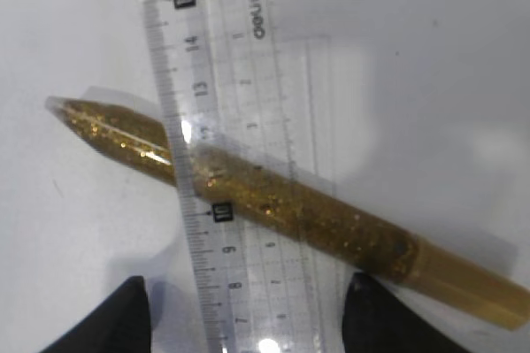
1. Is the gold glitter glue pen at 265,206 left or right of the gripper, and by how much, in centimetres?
right by 0.5 cm
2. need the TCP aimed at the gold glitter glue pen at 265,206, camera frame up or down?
up
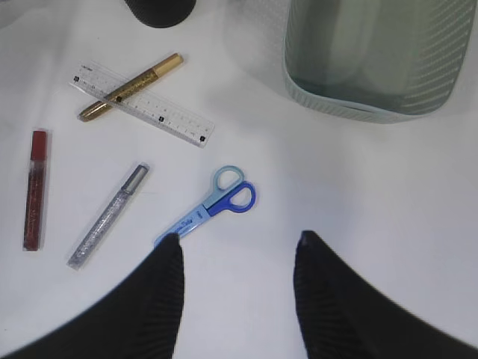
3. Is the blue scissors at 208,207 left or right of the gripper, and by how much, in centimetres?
left by 2.6 cm
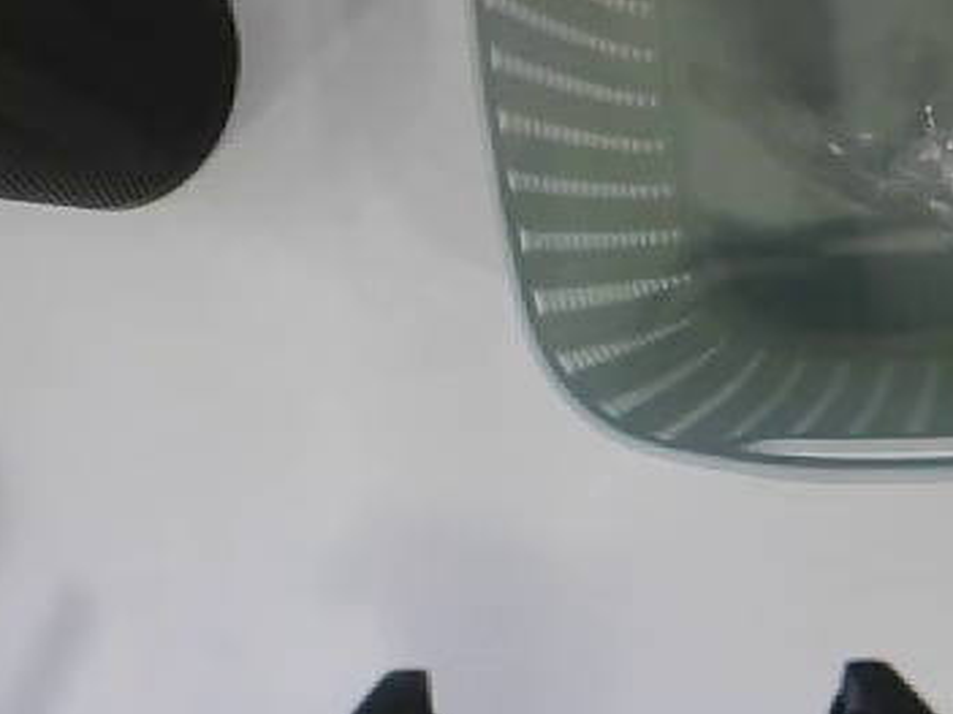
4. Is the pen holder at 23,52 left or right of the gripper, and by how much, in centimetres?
left by 12.3 cm
